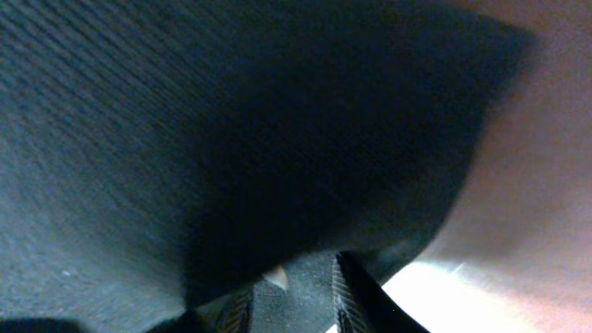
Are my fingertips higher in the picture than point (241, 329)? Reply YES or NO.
YES
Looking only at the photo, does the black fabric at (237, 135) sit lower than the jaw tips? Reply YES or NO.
NO
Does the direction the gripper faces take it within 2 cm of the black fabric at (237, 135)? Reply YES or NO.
NO
